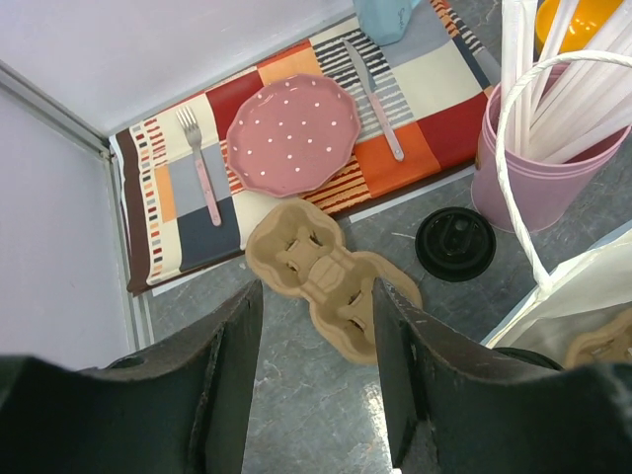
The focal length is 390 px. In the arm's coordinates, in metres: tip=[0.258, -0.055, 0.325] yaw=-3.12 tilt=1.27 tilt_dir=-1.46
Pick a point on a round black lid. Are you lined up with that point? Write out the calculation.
Round black lid: pixel (455, 242)
Where the gripper would land if it went straight down: (397, 355)
Error right in the image ≈ 0.075 m
Error up in the image ≈ 0.118 m
Image right, in the arm's axes = (cos(yaw), sin(yaw)) = (cos(-3.12), sin(-3.12)) = (-1.000, -0.022)
Image up, in the arm's axes = (-sin(yaw), cos(yaw)) = (0.022, -1.000)
Move = error right × image right + error up × image up = 0.075 × (-1.000, -0.022) + 0.118 × (0.022, -1.000) = (-0.072, -0.120) m
New position = tip + move = (0.258, -0.055) + (-0.072, -0.120) = (0.186, -0.175) m
Length of the move = √((-0.072)² + (-0.120)²) = 0.140 m
Lined up (within 0.02 m)? 0.140 ≥ 0.02, so no
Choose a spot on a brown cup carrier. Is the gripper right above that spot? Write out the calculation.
Brown cup carrier: pixel (297, 252)
Where the gripper would land if it went straight down: (397, 355)
Error right in the image ≈ -0.114 m
Error up in the image ≈ 0.125 m
Image right, in the arm's axes = (cos(yaw), sin(yaw)) = (cos(-3.12), sin(-3.12)) = (-1.000, -0.022)
Image up, in the arm's axes = (-sin(yaw), cos(yaw)) = (0.022, -1.000)
Move = error right × image right + error up × image up = -0.114 × (-1.000, -0.022) + 0.125 × (0.022, -1.000) = (0.117, -0.122) m
New position = tip + move = (0.258, -0.055) + (0.117, -0.122) = (0.375, -0.177) m
Length of the move = √(0.117² + (-0.122)²) = 0.169 m
Lined up (within 0.02 m)? 0.169 ≥ 0.02, so no
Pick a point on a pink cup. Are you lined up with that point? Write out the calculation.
Pink cup: pixel (545, 190)
Where the gripper would land if it went straight down: (397, 355)
Error right in the image ≈ 0.148 m
Error up in the image ≈ 0.125 m
Image right, in the arm's axes = (cos(yaw), sin(yaw)) = (cos(-3.12), sin(-3.12)) = (-1.000, -0.022)
Image up, in the arm's axes = (-sin(yaw), cos(yaw)) = (0.022, -1.000)
Move = error right × image right + error up × image up = 0.148 × (-1.000, -0.022) + 0.125 × (0.022, -1.000) = (-0.145, -0.128) m
New position = tip + move = (0.258, -0.055) + (-0.145, -0.128) = (0.113, -0.183) m
Length of the move = √((-0.145)² + (-0.128)²) = 0.193 m
Lined up (within 0.02 m)? 0.193 ≥ 0.02, so no
